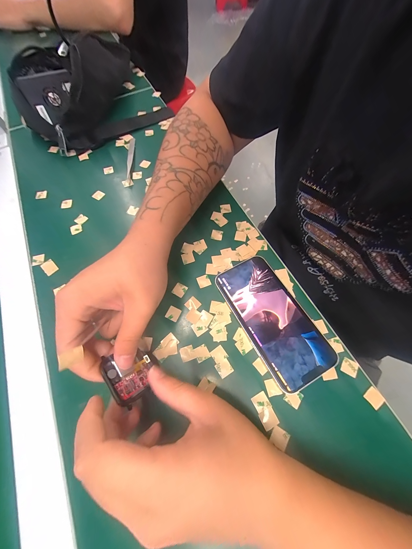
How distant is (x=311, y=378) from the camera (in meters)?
0.201

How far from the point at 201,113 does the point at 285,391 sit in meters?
0.329

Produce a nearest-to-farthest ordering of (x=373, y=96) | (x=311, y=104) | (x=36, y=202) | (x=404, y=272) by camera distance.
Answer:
(x=373, y=96), (x=404, y=272), (x=311, y=104), (x=36, y=202)

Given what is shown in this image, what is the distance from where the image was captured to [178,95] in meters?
1.021

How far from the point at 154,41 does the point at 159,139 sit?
0.646 meters

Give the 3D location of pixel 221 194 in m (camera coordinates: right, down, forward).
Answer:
(0.023, -0.122, 0.307)

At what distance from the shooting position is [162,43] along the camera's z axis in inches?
29.42

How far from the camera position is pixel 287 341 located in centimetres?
21.5

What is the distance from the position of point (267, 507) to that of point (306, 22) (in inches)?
13.81

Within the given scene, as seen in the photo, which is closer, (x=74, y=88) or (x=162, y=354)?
(x=162, y=354)

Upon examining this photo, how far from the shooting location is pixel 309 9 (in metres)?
0.159

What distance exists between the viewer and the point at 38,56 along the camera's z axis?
13.86 inches

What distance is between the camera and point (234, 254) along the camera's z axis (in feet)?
0.879

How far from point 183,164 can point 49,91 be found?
11.41 inches

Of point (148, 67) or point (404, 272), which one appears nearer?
point (404, 272)

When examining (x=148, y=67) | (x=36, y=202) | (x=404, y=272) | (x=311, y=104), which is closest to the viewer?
(x=404, y=272)

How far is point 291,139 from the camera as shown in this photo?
0.229m

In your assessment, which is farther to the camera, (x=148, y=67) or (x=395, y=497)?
(x=148, y=67)

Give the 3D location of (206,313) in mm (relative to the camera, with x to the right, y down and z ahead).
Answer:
(0, 45, 237)

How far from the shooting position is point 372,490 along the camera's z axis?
0.169m

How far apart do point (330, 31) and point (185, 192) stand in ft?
0.551

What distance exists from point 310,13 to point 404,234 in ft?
0.622

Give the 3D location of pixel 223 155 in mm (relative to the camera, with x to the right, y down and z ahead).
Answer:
(23, -160, 273)
